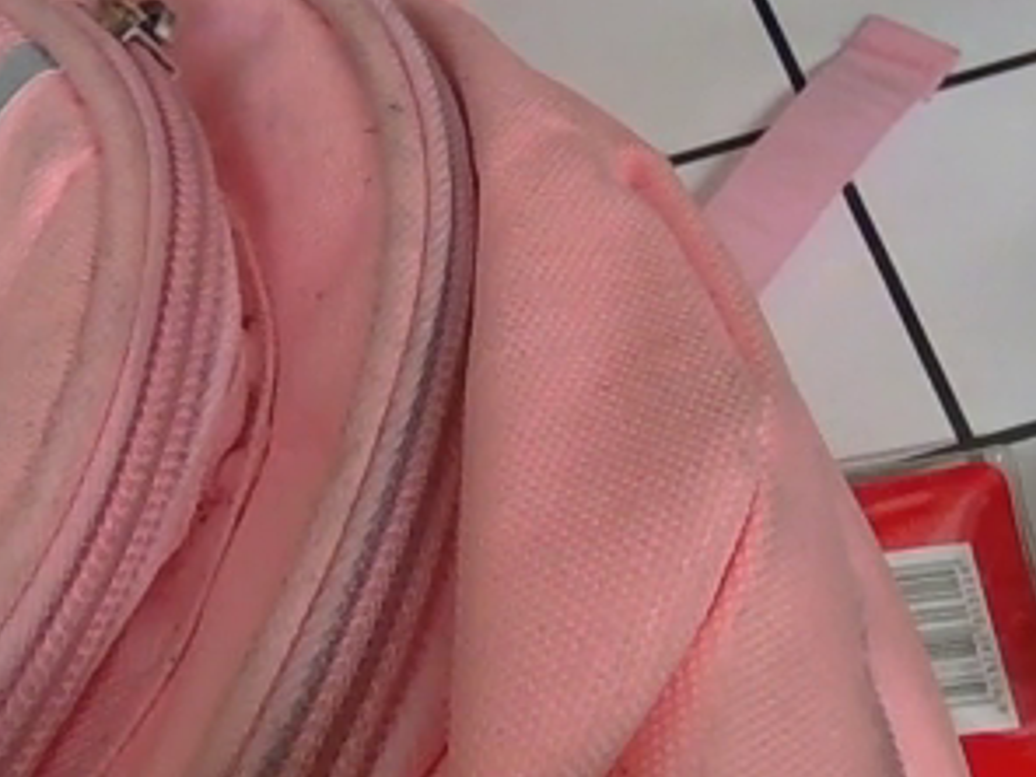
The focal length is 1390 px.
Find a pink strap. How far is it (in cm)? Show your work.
Pixel: (820, 152)
Edges: (777, 105), (855, 170)
Apparent span = sqrt((855 - 777)^2 + (170 - 105)^2) = 102 px
Actual span: about 2.7 cm
Distance = focal length * actual span / apparent span = 1390 * 2.7 / 102 = 36.8 cm
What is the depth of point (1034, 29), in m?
0.37
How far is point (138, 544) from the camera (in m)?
0.14
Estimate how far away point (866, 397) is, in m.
0.34
